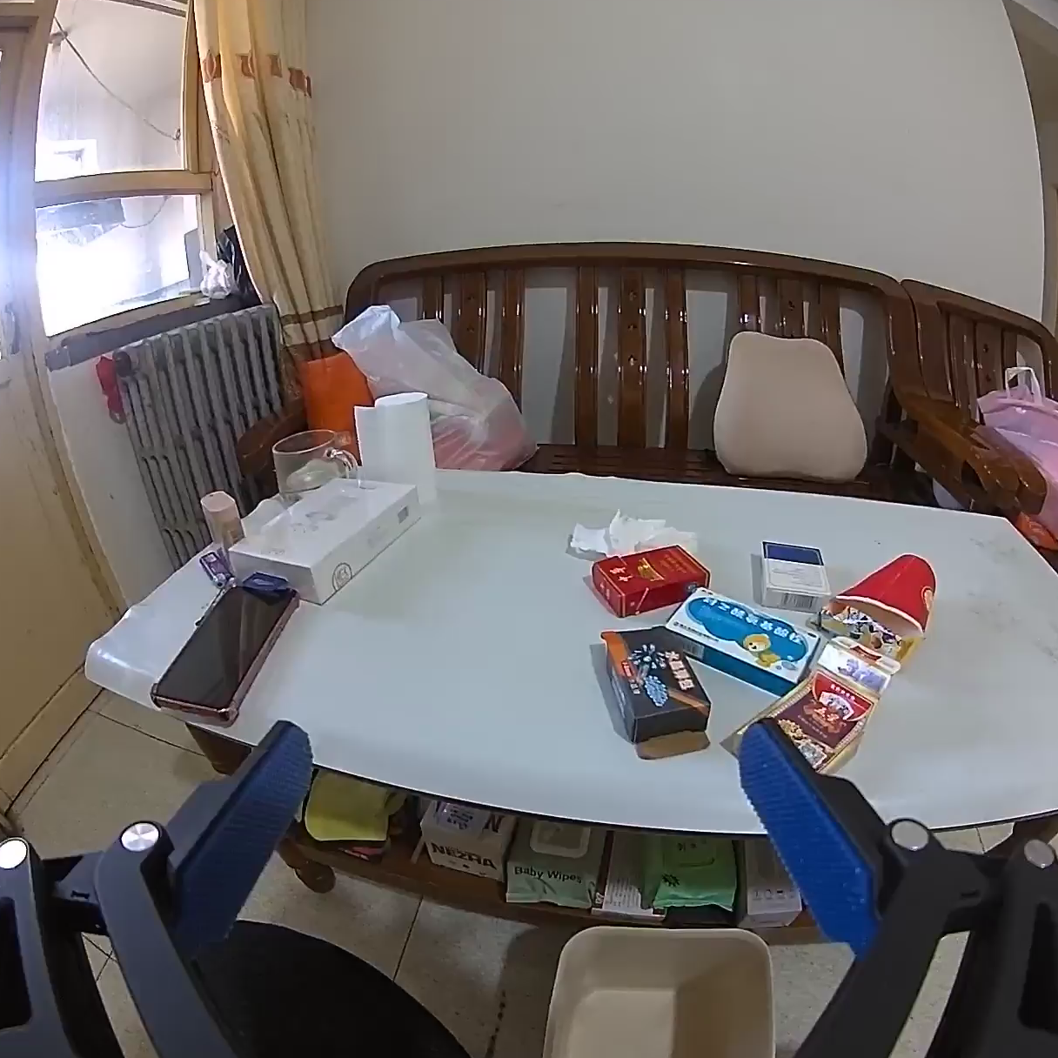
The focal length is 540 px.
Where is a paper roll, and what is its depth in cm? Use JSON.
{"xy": [396, 440], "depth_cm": 57.8}
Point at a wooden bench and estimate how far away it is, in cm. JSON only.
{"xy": [618, 353], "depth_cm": 133.2}
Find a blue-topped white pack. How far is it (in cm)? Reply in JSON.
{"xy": [793, 575], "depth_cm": 42.5}
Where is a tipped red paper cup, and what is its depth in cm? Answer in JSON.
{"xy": [892, 597], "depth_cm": 35.4}
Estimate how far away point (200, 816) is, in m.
0.071
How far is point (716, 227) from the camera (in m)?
1.188
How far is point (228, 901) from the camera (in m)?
0.067
